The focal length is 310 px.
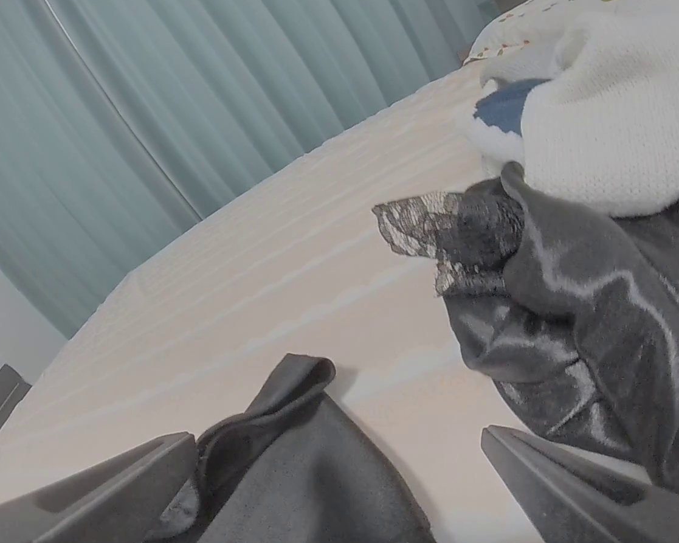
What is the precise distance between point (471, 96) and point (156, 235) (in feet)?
5.203

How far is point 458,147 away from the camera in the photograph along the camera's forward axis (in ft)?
1.068

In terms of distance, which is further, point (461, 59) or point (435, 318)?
point (461, 59)

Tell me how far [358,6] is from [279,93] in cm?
47.2

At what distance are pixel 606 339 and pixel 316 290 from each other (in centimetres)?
20.0

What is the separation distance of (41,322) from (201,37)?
2172mm

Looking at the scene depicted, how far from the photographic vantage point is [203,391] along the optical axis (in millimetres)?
216

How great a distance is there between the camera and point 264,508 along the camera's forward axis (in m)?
0.110

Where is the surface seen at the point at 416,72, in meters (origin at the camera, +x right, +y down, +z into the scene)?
(0.322, -0.821, 1.159)

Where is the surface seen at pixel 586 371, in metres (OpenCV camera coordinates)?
(0.076, 0.030, 0.079)

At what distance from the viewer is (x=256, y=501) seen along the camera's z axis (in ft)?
0.374

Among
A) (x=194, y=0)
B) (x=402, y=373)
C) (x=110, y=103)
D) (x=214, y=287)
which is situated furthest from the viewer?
(x=110, y=103)

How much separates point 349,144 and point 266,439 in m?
0.654

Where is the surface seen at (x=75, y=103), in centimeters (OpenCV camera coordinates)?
(-125.9, -81.4, 111.3)

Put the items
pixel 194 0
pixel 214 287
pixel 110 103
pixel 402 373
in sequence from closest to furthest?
pixel 402 373 < pixel 214 287 < pixel 194 0 < pixel 110 103

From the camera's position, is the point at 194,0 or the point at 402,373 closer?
the point at 402,373

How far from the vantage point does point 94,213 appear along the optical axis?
56.31 inches

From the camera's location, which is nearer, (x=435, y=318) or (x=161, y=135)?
(x=435, y=318)

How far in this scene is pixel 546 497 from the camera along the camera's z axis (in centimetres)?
5.5

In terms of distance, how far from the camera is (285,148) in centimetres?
130.8

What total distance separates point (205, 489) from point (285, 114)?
53.50 inches

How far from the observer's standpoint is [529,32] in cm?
52.1

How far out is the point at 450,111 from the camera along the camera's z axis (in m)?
0.464
